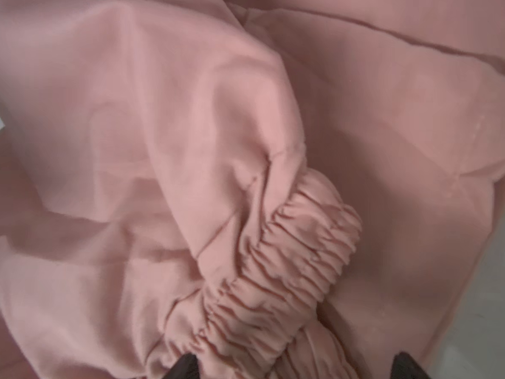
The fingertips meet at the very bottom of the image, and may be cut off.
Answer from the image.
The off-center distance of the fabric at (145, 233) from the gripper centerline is 6 cm left.
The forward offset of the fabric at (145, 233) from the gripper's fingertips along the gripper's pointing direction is 4 cm.
